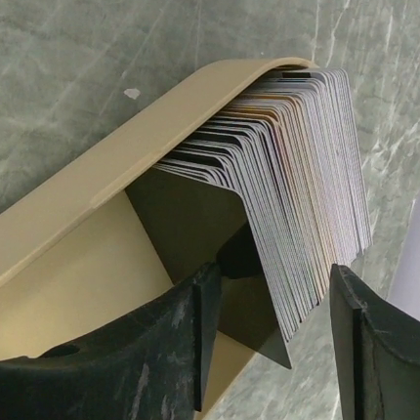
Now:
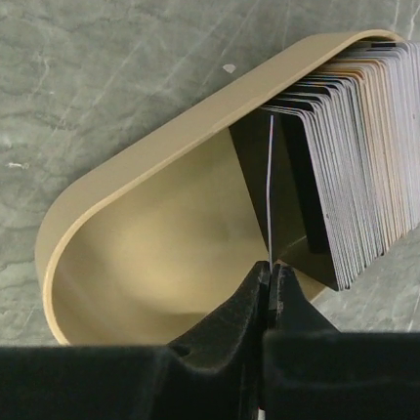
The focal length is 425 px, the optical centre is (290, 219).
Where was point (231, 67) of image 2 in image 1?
[135, 92]
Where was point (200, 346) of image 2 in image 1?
on the gripper
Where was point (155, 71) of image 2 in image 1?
[35, 101]
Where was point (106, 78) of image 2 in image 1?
out of view
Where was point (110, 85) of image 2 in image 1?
out of view
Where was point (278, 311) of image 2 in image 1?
on the gripper
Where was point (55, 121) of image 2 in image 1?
out of view
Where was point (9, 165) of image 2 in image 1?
out of view
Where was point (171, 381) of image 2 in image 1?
on the gripper
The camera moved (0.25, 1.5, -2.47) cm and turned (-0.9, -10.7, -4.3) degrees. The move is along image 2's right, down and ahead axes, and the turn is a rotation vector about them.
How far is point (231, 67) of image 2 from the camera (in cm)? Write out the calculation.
Match in image 1: (135, 92)
Lens distortion: small
Without the rotation = (135, 92) rotated by (0.9, 10.7, 4.3) degrees = (229, 83)
Shift in y = 83 - 67 = 16 px
Pixels from centre = 83 - 219 = -136 px
Depth = (focal length · move down - pixels from centre · move ahead) / shift = (425 · 1.5 - (-136) · (-2.47)) / 16 = (637.5 - 335.92) / 16 = 301.58 / 16 = 18.8 cm
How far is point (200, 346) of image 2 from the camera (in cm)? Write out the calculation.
Match in image 1: it moves with the camera, so can't triangulate
Estimated depth ≈ 7.7 cm
